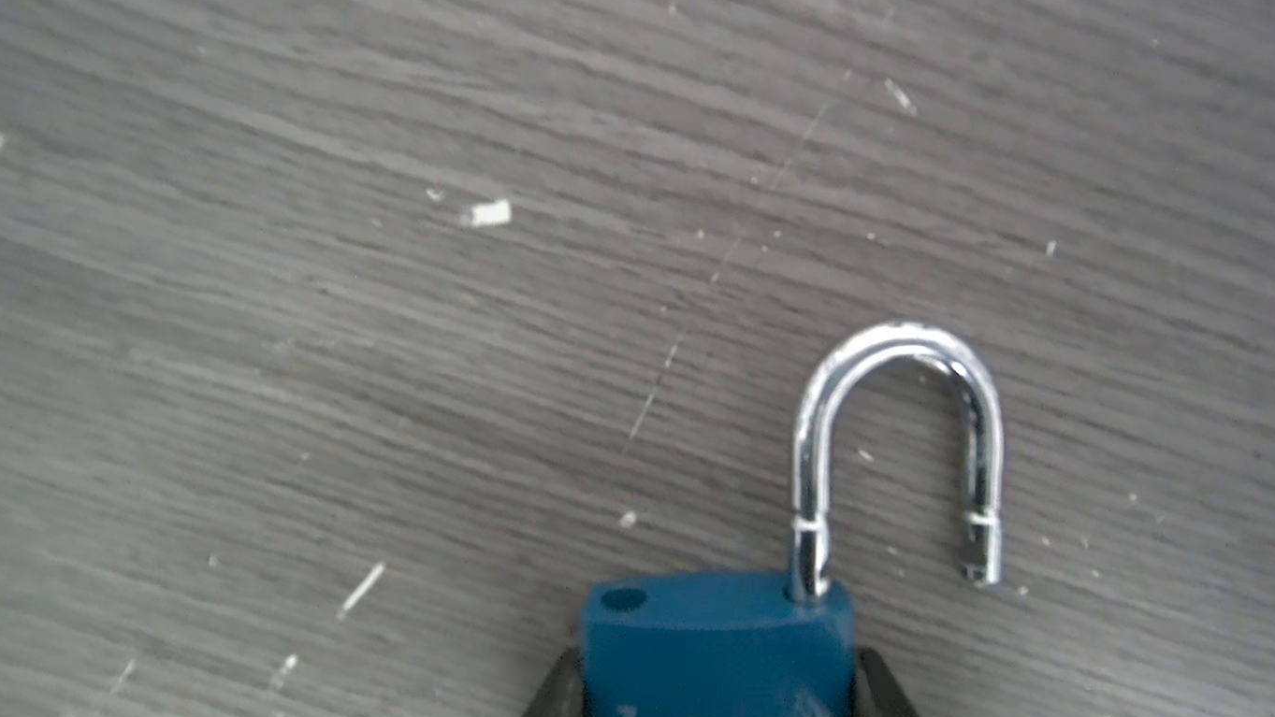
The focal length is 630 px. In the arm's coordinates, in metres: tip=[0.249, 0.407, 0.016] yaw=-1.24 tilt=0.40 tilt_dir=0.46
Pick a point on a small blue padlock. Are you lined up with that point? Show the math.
Small blue padlock: at (714, 657)
Going straight down, the gripper lands at: (713, 683)
Offset right in the picture ≈ 0.000 m
Offset up in the picture ≈ 0.010 m
Picture right, in the arm's axes = (cos(yaw), sin(yaw)) = (cos(-1.24), sin(-1.24)) = (0.325, -0.946)
Picture up, in the arm's axes = (-sin(yaw), cos(yaw)) = (0.946, 0.325)
Move = offset right · picture right + offset up · picture up = 0.000 · (0.325, -0.946) + 0.010 · (0.946, 0.325) = (0.009, 0.003) m
New position = tip + move = (0.249, 0.407) + (0.009, 0.003) = (0.258, 0.410) m
Length of the move = √(0.009² + 0.003²) = 0.009 m
Lined up (within 0.02 m)? 0.009 < 0.02, so yes
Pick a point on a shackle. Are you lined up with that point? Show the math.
Shackle: at (888, 342)
Going straight down, the gripper lands at: (713, 683)
Offset right in the picture ≈ 0.026 m
Offset up in the picture ≈ 0.047 m
Picture right, in the arm's axes = (cos(yaw), sin(yaw)) = (cos(-1.24), sin(-1.24)) = (0.325, -0.946)
Picture up, in the arm's axes = (-sin(yaw), cos(yaw)) = (0.946, 0.325)
Move = offset right · picture right + offset up · picture up = 0.026 · (0.325, -0.946) + 0.047 · (0.946, 0.325) = (0.053, -0.009) m
New position = tip + move = (0.249, 0.407) + (0.053, -0.009) = (0.302, 0.398) m
Length of the move = √(0.053² + (-0.009)²) = 0.054 m
Lined up (within 0.02 m)? 0.054 ≥ 0.02, so no
